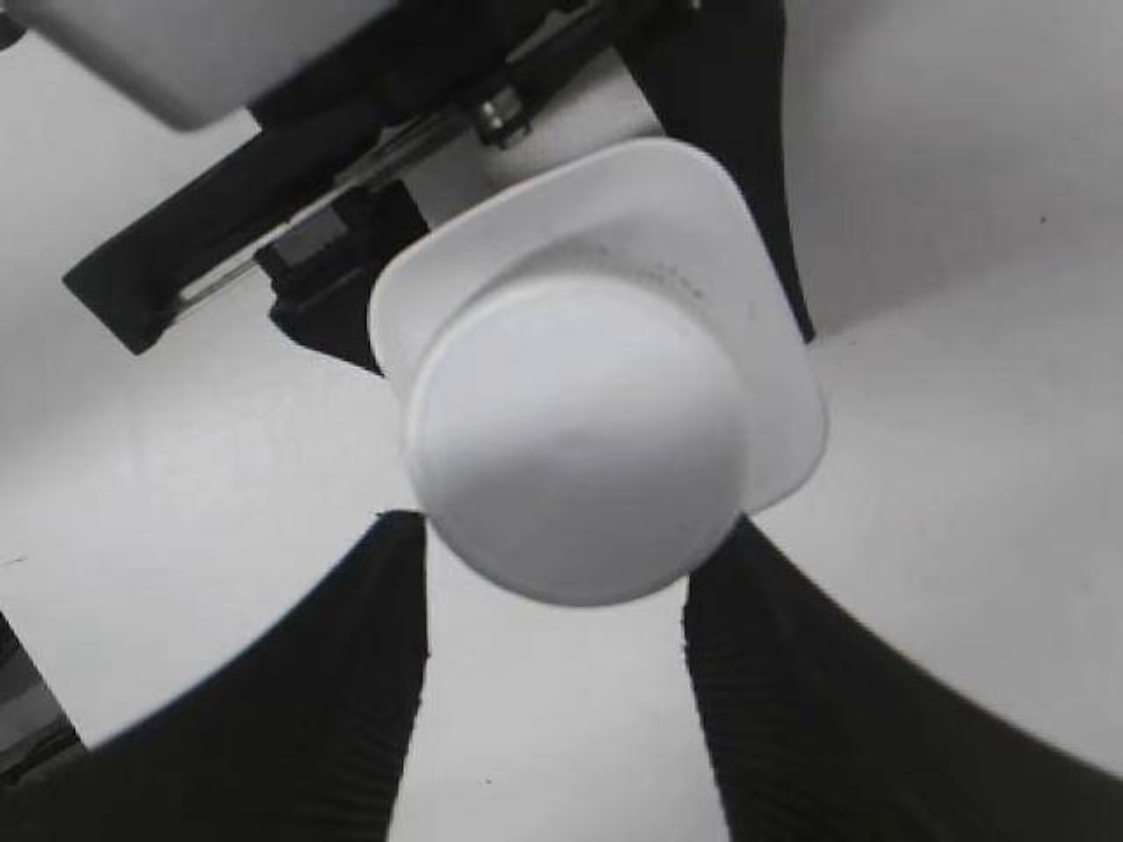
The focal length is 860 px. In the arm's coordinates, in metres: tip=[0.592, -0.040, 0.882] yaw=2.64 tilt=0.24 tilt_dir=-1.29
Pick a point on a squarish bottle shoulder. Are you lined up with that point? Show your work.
Squarish bottle shoulder: at (744, 299)
Where the gripper would land: (557, 568)
Offset right in the picture ~ 0.024 m
Offset up in the picture ~ 0.037 m
Picture right, in the arm's axes = (cos(yaw), sin(yaw)) = (cos(2.64), sin(2.64)) = (-0.877, 0.481)
Picture up, in the arm's axes = (-sin(yaw), cos(yaw)) = (-0.481, -0.877)
Move = offset right * picture right + offset up * picture up = 0.024 * (-0.877, 0.481) + 0.037 * (-0.481, -0.877) = (-0.039, -0.021) m
Goal = tip + move = (0.592, -0.040) + (-0.039, -0.021) = (0.553, -0.061) m
Distance to move = sqrt((-0.039)**2 + (-0.021)**2) = 0.044 m
Lined up (within 0.02 m)? 0.044 >= 0.02, so no
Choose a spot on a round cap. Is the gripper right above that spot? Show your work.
Round cap: at (572, 437)
Where the gripper would land: (557, 568)
Offset right in the picture ~ 0.004 m
Offset up in the picture ~ 0.025 m
Picture right, in the arm's axes = (cos(yaw), sin(yaw)) = (cos(2.64), sin(2.64)) = (-0.877, 0.481)
Picture up, in the arm's axes = (-sin(yaw), cos(yaw)) = (-0.481, -0.877)
Move = offset right * picture right + offset up * picture up = 0.004 * (-0.877, 0.481) + 0.025 * (-0.481, -0.877) = (-0.016, -0.020) m
Goal = tip + move = (0.592, -0.040) + (-0.016, -0.020) = (0.576, -0.060) m
Distance to move = sqrt((-0.016)**2 + (-0.020)**2) = 0.026 m
Lined up (within 0.02 m)? 0.026 >= 0.02, so no
